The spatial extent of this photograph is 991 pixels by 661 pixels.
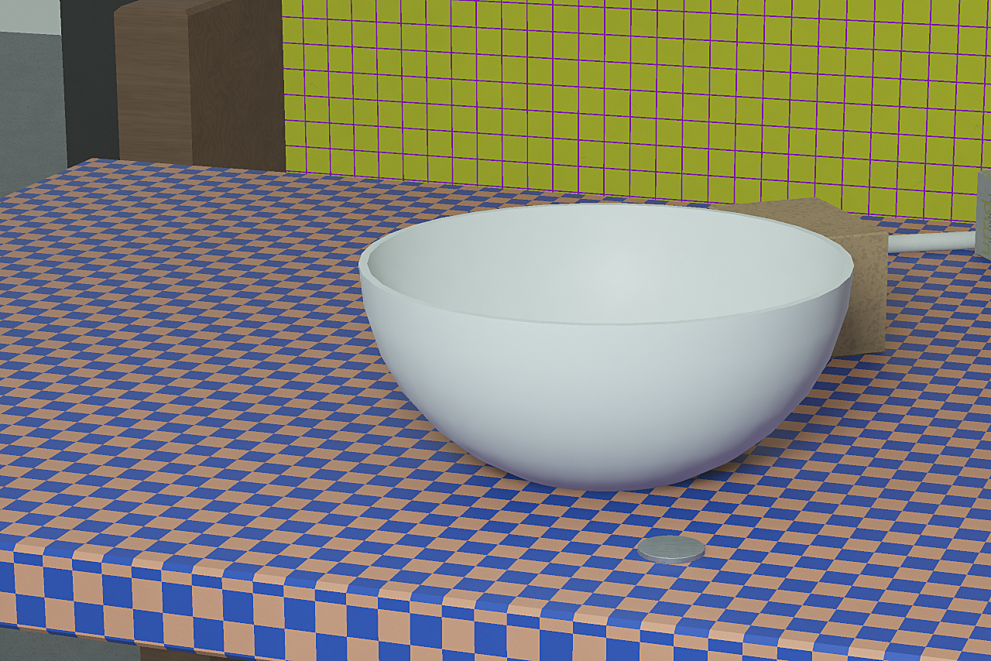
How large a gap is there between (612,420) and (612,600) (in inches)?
2.91

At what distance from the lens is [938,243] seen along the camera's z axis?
130.3 cm

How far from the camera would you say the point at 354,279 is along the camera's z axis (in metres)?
1.265

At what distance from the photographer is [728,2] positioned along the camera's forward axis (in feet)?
5.429

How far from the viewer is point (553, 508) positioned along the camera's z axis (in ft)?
3.189

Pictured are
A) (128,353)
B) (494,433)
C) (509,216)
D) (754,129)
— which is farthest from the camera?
(754,129)

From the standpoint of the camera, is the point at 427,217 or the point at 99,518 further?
the point at 427,217

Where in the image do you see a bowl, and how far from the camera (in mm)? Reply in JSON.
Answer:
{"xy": [605, 374], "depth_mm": 929}

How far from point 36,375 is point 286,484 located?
17.0 centimetres

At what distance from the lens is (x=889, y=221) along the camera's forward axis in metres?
1.362

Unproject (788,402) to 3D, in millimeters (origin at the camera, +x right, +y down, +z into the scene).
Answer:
(98, 24, 973)

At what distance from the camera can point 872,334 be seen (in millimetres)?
1145

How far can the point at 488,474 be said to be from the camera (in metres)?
1.006

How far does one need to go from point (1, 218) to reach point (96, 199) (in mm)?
56

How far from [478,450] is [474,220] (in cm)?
12.3

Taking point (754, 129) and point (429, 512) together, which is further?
point (754, 129)

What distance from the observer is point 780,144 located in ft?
5.466

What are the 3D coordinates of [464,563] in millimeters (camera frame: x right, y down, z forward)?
(-10, 74, 921)
